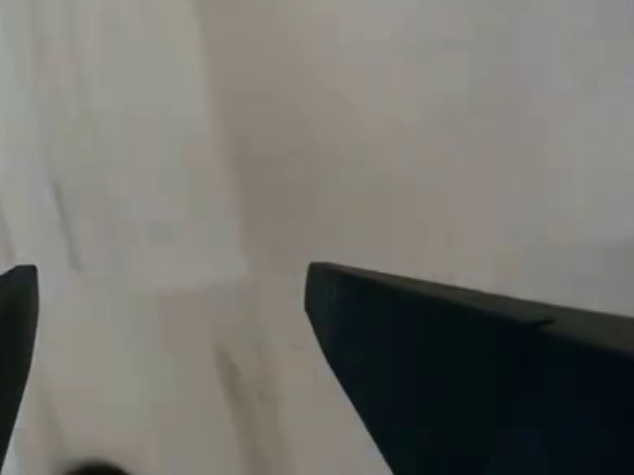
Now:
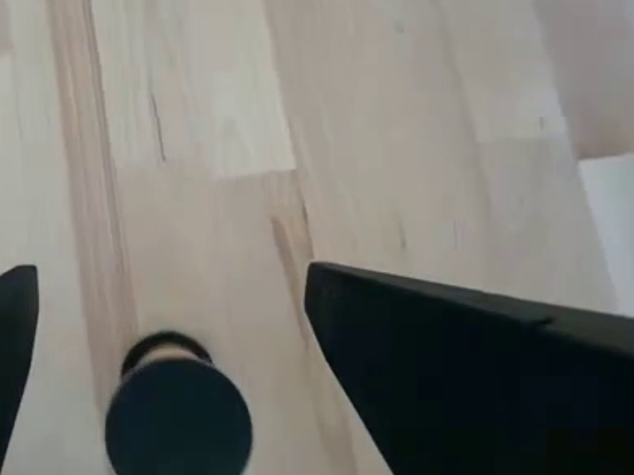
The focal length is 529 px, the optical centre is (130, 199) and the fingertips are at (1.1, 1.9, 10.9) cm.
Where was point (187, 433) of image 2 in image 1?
out of view
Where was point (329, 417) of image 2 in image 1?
out of view
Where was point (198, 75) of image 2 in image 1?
[110, 150]
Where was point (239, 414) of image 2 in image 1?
out of view
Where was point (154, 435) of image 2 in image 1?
out of view
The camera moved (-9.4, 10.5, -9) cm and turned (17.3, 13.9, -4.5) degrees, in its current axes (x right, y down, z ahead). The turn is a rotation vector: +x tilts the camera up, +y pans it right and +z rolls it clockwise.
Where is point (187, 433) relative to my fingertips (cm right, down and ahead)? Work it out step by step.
Same point in image 1: out of view, so can't triangulate
Estimated depth ~ 16.1 cm
Right of the camera = (x - centre x) * depth / focal length = (187 - 130) * 16.1 / 529 = 1.7 cm
Down from the camera = (y - centre y) * depth / focal length = (433 - 199) * 16.1 / 529 = 7.1 cm
From the fingertips = (right, down, depth) - fingertips = (1.7, 7.1, 16.1) - (1.1, 1.9, 10.9) = (0.6, 5.2, 5.2) cm
Between the fingers? no
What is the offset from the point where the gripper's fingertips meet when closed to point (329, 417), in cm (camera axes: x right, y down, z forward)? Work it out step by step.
Same point in image 1: out of view, so can't triangulate
Estimated depth ~ 25.5 cm
Right of the camera = (x - centre x) * depth / focal length = (329 - 130) * 25.5 / 529 = 9.6 cm
Down from the camera = (y - centre y) * depth / focal length = (417 - 199) * 25.5 / 529 = 10.5 cm
From the fingertips = (right, down, depth) - fingertips = (9.6, 10.5, 25.5) - (1.1, 1.9, 10.9) = (8.5, 8.6, 14.6) cm
Between the fingers? no
